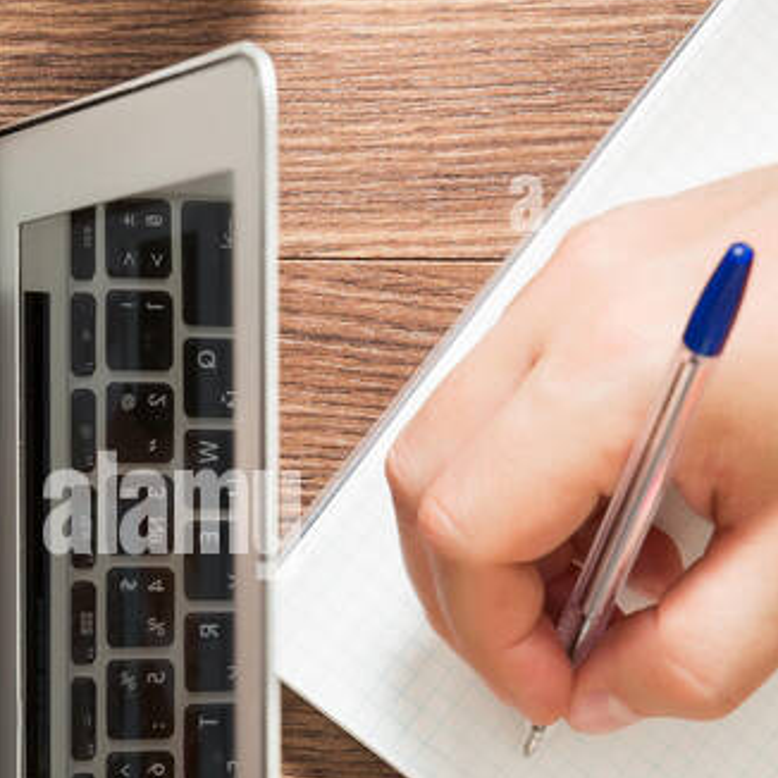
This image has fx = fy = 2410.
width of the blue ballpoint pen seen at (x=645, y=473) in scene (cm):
0.7
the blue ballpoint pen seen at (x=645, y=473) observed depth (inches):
16.9
